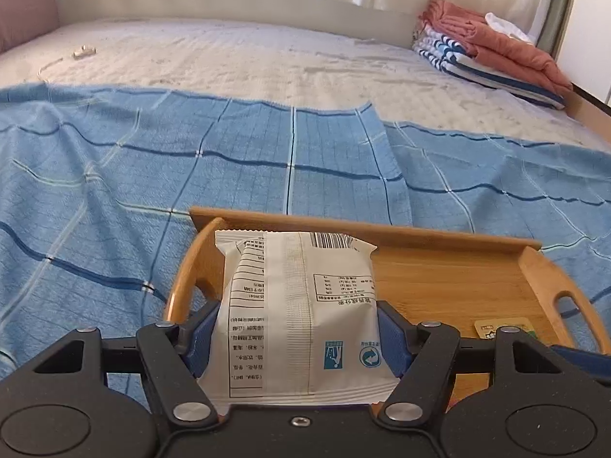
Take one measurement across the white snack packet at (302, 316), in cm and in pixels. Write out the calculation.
Real size ≈ 6.0 cm
Opposite edges: (216, 321), (377, 313)
Size in pixels = √((377 - 216)² + (321 - 313)²) = 161 px
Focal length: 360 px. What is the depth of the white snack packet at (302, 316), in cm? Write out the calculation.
Distance = focal length × real size / size in pixels = 360 × 6.0 / 161 = 13.4 cm
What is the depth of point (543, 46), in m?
1.238
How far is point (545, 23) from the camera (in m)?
1.197
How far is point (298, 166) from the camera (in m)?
0.410
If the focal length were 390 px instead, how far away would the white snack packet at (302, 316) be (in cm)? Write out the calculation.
Distance = focal length × real size / size in pixels = 390 × 6.0 / 161 = 14.5 cm
